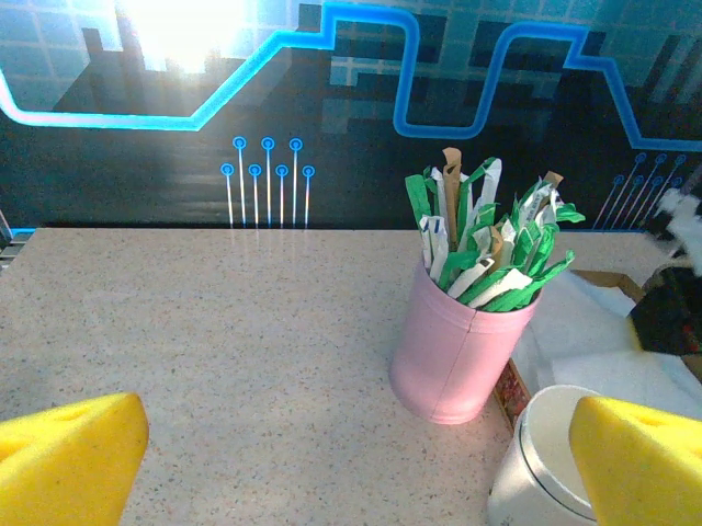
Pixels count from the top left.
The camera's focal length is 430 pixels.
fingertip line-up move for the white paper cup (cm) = 11.3 to the right and 17.4 down
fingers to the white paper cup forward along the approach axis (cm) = 10.5
